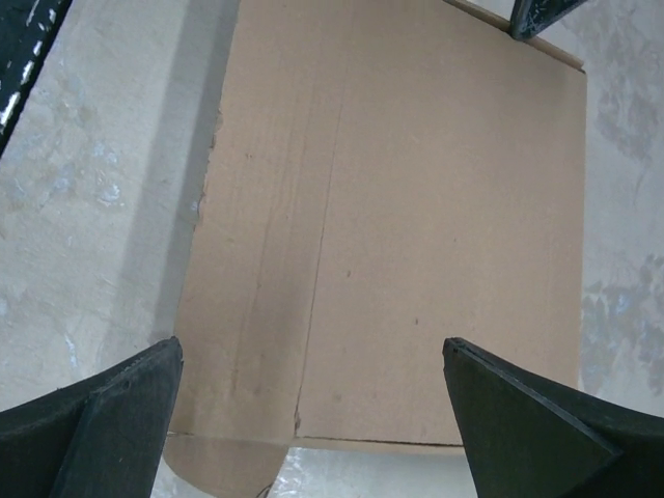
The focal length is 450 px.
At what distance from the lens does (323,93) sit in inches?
9.04

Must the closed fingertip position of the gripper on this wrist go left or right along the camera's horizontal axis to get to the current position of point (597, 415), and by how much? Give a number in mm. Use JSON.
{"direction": "right", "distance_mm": 52}

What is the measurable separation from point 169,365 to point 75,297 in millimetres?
128

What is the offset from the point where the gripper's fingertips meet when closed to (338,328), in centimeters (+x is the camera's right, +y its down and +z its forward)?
(0.9, 1.0, 6.7)

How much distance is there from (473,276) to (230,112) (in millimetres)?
155

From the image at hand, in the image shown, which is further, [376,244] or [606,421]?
[376,244]

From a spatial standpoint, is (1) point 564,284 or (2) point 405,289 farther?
(1) point 564,284

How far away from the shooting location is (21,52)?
0.227 m

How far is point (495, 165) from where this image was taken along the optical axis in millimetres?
271

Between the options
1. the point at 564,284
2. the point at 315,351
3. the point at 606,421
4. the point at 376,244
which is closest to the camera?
the point at 606,421

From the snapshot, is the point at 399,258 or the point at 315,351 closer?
the point at 315,351

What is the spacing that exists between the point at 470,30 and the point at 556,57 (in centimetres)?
7.4

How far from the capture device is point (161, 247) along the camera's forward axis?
24.6 centimetres

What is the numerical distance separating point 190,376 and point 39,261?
0.105m

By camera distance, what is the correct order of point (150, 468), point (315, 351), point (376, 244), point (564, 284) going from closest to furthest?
point (150, 468) < point (315, 351) < point (376, 244) < point (564, 284)

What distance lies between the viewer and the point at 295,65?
0.742ft

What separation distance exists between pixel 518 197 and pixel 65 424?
0.860 ft

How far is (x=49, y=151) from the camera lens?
0.229 metres

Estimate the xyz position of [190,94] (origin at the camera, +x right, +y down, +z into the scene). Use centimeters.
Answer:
(-8.4, -9.1, 26.4)

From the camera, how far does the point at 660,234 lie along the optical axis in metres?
0.431

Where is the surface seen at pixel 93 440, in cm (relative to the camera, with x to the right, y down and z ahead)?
(-4.6, 3.7, 8.5)

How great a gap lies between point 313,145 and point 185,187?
3.28 inches

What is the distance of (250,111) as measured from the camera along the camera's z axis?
0.702 feet

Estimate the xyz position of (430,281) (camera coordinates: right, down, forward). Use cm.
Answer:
(5.2, 1.7, 24.0)

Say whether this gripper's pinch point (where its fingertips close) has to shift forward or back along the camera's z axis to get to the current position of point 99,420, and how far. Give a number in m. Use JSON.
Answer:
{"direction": "back", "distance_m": 0.060}

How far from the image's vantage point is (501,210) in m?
0.268

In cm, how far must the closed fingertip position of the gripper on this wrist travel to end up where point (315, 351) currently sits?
6.3
